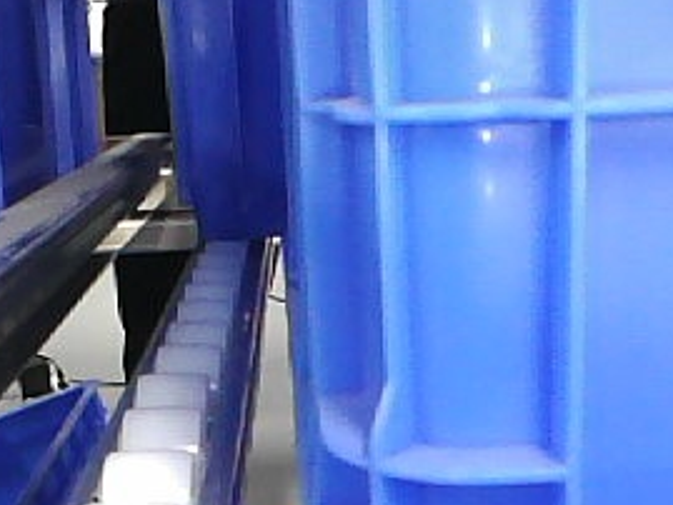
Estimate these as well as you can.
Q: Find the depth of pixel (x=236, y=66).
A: Approximately 684 millimeters
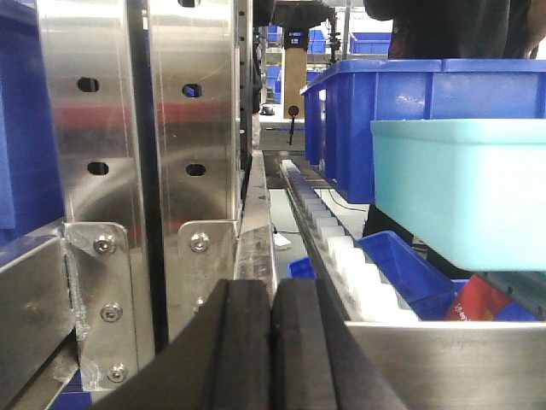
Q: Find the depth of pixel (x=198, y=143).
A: Approximately 255 millimeters
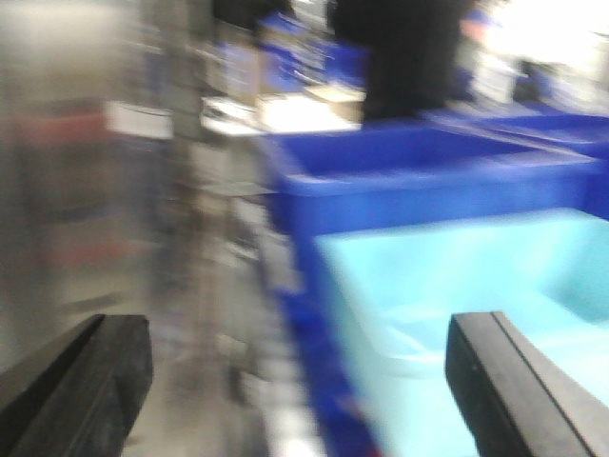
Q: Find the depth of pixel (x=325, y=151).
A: Approximately 835 millimeters
